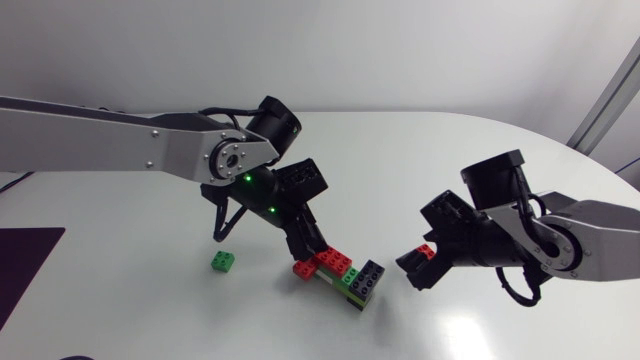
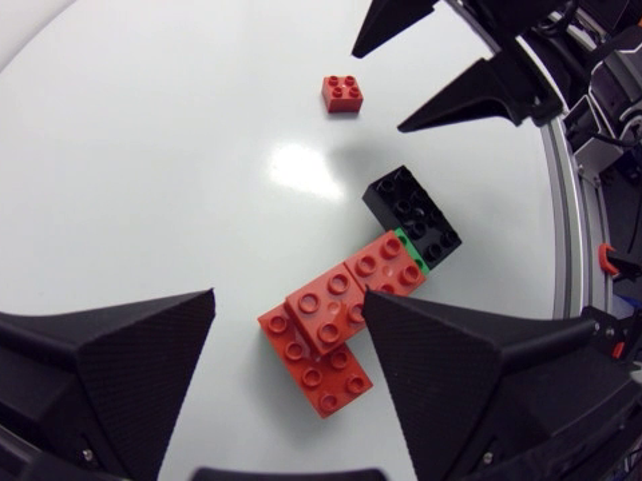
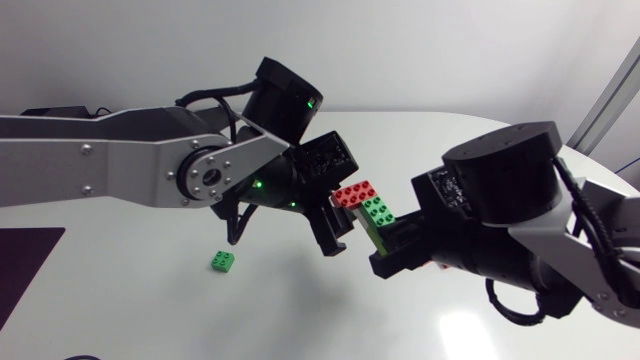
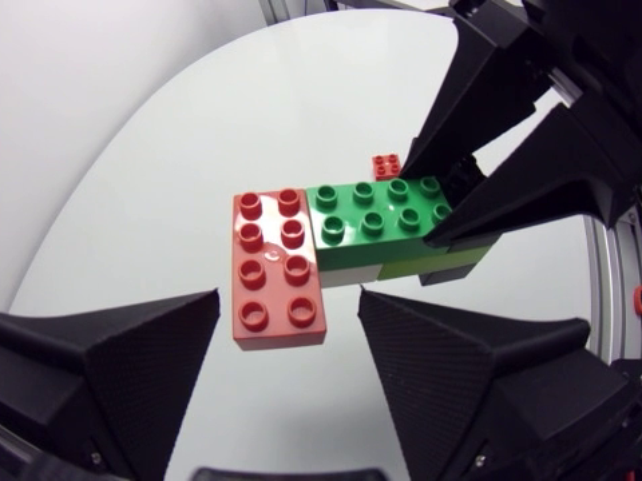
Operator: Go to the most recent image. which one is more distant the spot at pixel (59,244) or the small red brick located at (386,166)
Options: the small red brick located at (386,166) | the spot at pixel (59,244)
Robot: the spot at pixel (59,244)
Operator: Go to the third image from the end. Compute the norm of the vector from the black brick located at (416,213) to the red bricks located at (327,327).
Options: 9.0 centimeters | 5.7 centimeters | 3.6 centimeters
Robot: 9.0 centimeters
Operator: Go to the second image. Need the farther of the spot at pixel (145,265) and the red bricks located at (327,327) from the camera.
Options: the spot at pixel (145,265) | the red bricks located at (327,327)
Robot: the spot at pixel (145,265)
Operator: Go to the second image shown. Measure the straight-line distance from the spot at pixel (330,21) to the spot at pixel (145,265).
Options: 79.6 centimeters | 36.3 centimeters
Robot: 36.3 centimeters
